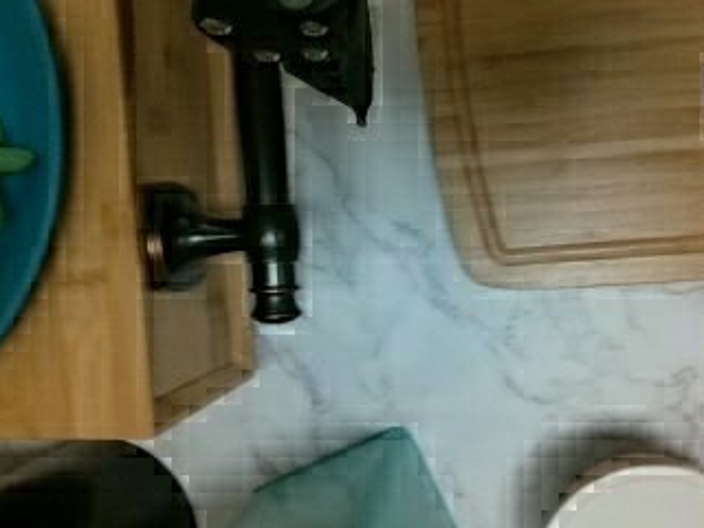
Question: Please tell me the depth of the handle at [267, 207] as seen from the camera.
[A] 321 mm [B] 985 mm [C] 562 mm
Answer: A

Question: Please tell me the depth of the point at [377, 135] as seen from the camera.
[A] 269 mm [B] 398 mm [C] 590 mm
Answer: B

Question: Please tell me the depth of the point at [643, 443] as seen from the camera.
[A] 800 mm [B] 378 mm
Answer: B

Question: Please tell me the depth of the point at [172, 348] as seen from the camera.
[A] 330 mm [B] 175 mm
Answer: A

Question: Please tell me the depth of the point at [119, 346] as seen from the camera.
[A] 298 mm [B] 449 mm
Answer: A

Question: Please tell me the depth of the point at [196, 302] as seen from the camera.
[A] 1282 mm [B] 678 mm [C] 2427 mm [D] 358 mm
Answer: D

